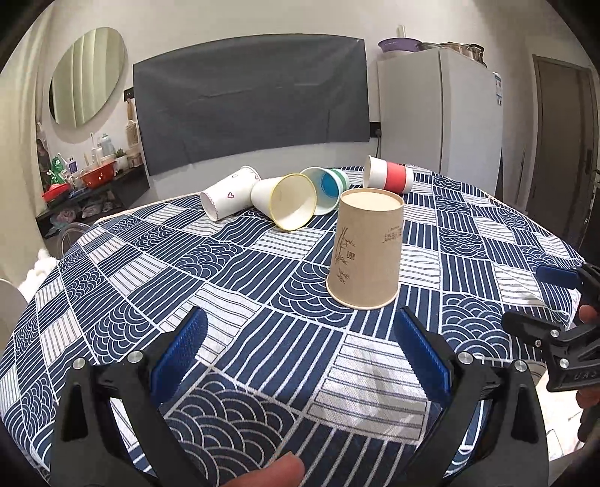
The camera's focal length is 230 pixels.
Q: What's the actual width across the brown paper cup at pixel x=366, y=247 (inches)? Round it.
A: Edge to edge, the brown paper cup at pixel x=366, y=247 spans 2 inches.
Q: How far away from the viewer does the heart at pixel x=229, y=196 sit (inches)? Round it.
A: The heart at pixel x=229, y=196 has a depth from the camera of 13 inches.
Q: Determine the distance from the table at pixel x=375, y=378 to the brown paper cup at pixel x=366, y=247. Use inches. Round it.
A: In the real scene, the table at pixel x=375, y=378 and the brown paper cup at pixel x=366, y=247 are separated by 4 inches, point to point.
